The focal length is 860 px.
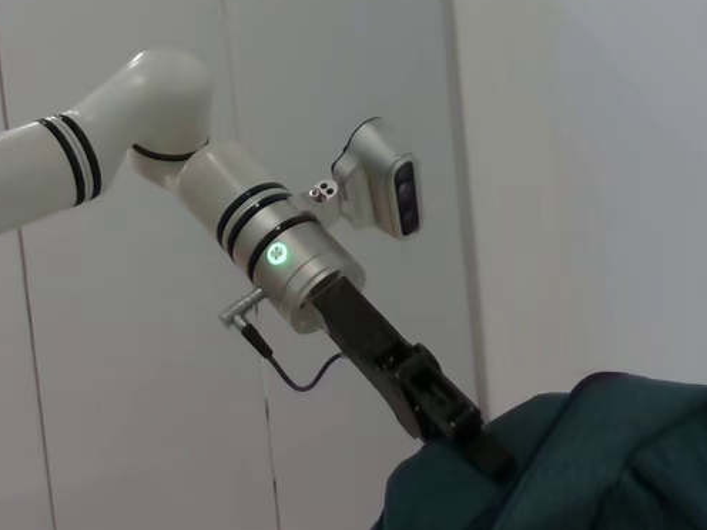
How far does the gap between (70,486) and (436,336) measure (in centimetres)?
66.8

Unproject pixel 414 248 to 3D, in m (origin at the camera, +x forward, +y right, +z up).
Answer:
(1.454, 0.102, 0.028)

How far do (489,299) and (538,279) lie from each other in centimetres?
22.9

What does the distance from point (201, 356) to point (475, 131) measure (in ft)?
1.95

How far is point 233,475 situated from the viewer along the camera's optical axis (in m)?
1.50

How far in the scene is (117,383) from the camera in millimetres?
1475

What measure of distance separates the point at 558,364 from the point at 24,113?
37.75 inches

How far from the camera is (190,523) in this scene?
149.8 centimetres

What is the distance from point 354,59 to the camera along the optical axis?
4.746 ft

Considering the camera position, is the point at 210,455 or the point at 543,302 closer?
the point at 543,302

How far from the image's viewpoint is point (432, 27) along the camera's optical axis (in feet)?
4.72

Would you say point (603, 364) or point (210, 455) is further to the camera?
point (210, 455)

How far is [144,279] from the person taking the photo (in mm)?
1468

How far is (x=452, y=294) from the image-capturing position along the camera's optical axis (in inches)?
57.32

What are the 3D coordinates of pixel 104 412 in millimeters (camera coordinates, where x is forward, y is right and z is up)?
(1476, -420, -250)

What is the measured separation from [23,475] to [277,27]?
863 millimetres

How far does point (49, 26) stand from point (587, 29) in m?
0.94

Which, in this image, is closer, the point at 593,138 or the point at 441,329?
the point at 593,138

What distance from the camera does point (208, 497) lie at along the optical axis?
1496mm

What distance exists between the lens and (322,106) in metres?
1.45

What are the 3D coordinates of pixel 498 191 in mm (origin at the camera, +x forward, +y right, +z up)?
(1251, 211, 107)
